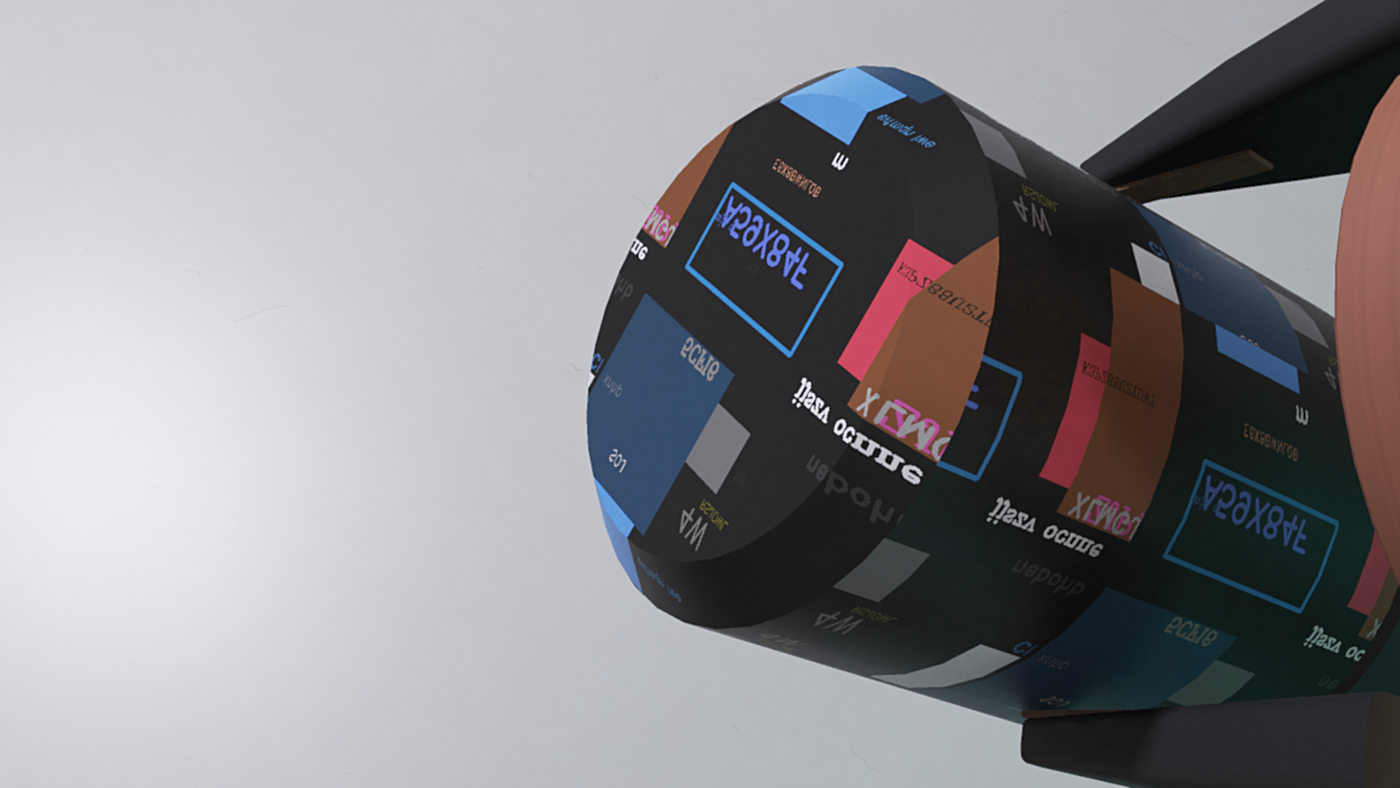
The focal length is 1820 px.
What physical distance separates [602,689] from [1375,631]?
2.622 feet

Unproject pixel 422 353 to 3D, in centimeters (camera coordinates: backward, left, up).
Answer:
(-107.6, 16.4, 2.4)

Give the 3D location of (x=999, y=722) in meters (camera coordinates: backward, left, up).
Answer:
(-0.999, -0.164, -0.180)

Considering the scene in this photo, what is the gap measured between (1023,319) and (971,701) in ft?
0.187

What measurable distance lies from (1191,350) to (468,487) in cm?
86.5

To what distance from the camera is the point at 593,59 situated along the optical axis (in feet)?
3.795

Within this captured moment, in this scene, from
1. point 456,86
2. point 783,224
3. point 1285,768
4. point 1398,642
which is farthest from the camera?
point 456,86

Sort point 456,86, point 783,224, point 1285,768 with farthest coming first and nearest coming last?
point 456,86, point 783,224, point 1285,768

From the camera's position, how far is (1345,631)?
22.2cm

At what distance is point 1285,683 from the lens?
22.3 centimetres

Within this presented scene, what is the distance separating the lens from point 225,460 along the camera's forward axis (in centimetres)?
104.8

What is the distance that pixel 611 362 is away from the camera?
0.727 ft

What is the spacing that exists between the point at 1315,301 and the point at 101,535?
726 millimetres

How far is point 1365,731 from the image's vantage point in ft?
0.554

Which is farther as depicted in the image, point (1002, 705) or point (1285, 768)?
point (1002, 705)

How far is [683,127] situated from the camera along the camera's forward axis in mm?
1139

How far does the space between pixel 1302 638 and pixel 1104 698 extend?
0.025m

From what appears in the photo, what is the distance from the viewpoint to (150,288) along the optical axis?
108.8 centimetres

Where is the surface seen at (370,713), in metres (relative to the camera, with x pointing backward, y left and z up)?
(-0.993, 0.180, -0.174)

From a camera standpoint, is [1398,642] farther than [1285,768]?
Yes

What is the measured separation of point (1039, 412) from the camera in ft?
0.610
